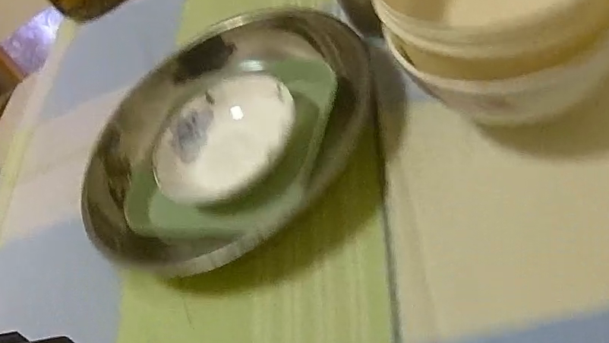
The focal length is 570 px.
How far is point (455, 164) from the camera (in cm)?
29.2
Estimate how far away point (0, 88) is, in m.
2.013
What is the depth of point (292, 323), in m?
0.292
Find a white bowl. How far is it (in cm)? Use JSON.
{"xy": [534, 98], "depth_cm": 22.7}
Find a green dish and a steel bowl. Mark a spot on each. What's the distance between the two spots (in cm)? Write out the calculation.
Green dish: pixel (154, 215), depth ≈ 37.8 cm
Steel bowl: pixel (289, 33), depth ≈ 38.5 cm
Gap in the image plane ≈ 15.8 cm
Depth gap = 38.5 - 37.8 = 0.7 cm
Total distance = √(gap in the image plane² + depth gap²) = √(15.8² + 0.7²) = 15.8 cm
